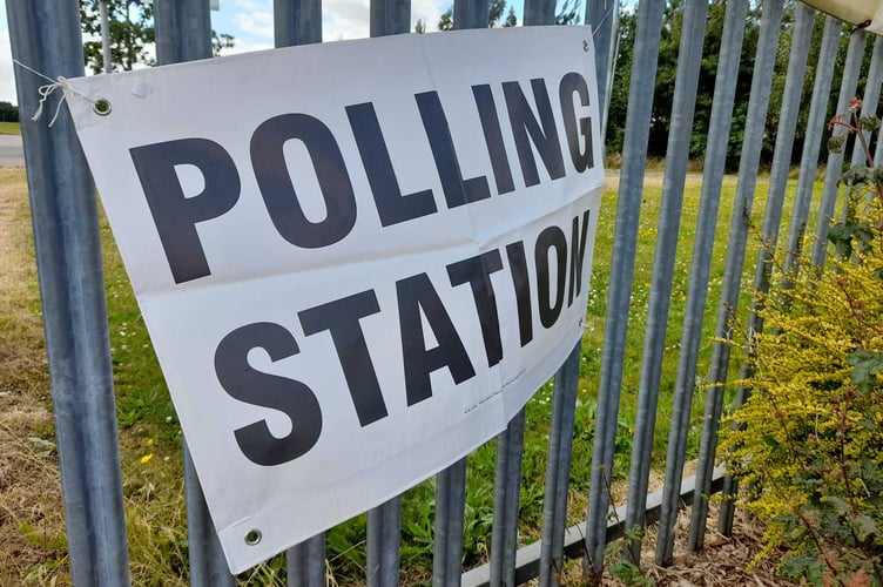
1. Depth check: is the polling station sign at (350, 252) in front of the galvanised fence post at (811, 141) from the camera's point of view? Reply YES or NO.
YES.
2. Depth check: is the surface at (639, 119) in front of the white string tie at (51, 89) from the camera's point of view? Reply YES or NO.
NO.
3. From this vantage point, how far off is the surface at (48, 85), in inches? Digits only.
42.0
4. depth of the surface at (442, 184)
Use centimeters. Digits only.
125.0
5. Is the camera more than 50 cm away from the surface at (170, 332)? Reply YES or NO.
YES.
